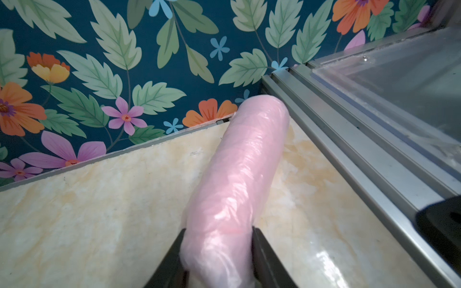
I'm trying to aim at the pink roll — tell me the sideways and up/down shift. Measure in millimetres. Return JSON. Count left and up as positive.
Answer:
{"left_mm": -27, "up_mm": 37}
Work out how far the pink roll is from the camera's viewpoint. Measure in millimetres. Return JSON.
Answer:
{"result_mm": 123}
